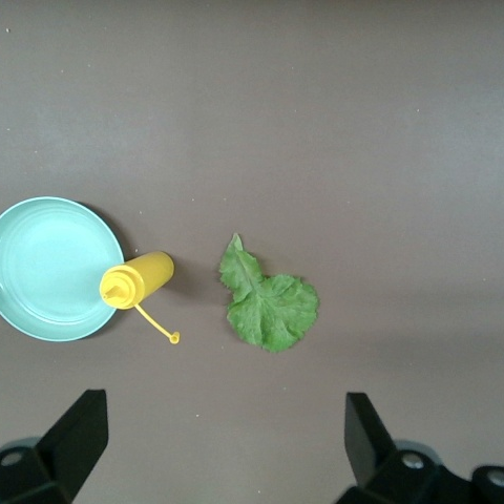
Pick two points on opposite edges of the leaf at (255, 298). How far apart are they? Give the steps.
Actual size: about 14.0 cm
Edges: (222, 275), (305, 332)
Apparent size = sqrt((305 - 222)^2 + (332 - 275)^2) = 101 px
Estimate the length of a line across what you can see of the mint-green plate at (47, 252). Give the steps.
Actual size: about 19.6 cm
Edges: (39, 338), (60, 199)
Apparent size = sqrt((60 - 39)^2 + (338 - 199)^2) = 141 px
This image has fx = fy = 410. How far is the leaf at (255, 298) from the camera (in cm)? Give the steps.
Distance from the camera = focal length * actual size / apparent size = 410 * 14.0 / 101 = 56.8 cm
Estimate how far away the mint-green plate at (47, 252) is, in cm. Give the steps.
Distance from the camera = focal length * actual size / apparent size = 410 * 19.6 / 141 = 57.0 cm
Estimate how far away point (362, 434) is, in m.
0.122
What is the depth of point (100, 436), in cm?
14.5
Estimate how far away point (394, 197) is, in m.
0.540
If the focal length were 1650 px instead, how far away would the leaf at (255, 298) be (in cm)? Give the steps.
Distance from the camera = focal length * actual size / apparent size = 1650 * 14.0 / 101 = 228.7 cm
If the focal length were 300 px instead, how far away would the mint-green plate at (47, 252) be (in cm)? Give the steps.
Distance from the camera = focal length * actual size / apparent size = 300 * 19.6 / 141 = 41.7 cm
